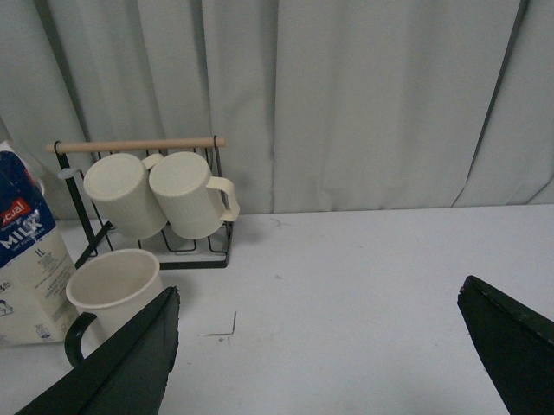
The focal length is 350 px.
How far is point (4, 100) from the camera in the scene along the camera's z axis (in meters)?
0.49

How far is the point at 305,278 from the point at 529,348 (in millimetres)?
421

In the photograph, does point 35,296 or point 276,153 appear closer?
point 35,296

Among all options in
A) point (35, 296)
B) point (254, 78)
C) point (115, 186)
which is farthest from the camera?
point (254, 78)

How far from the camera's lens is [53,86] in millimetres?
484

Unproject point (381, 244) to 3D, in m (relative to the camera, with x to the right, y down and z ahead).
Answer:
(0.168, 0.053, 0.557)

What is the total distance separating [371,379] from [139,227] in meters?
0.34

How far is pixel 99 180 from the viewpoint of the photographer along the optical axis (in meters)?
0.42

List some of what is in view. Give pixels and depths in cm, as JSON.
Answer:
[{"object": "cup", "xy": [113, 286], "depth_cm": 41.7}, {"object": "milk", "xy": [26, 260], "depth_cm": 33.3}]

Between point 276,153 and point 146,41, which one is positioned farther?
point 276,153

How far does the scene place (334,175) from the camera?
0.59m

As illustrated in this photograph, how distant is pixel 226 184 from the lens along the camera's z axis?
1.387 feet

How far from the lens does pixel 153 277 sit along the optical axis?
363mm

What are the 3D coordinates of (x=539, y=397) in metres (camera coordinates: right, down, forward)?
(0.056, 0.040, 0.073)

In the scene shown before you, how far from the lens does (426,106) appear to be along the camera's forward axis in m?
0.51

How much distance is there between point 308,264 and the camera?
1.699ft

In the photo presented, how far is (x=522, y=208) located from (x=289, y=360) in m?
0.54

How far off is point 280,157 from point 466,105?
0.952 ft
